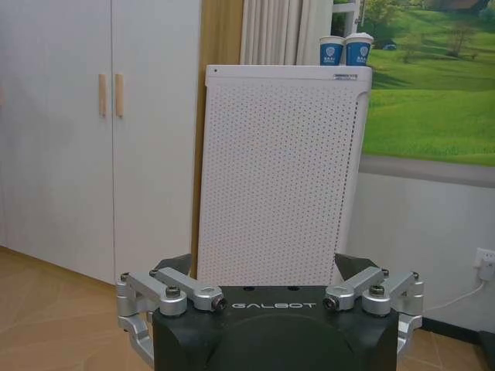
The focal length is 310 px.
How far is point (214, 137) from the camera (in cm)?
112.1
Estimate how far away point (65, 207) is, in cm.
146.4
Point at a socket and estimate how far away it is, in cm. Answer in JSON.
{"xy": [482, 254], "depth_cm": 126.5}
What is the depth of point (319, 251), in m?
1.040
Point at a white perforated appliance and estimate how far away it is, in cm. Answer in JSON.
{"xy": [284, 131], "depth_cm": 101.6}
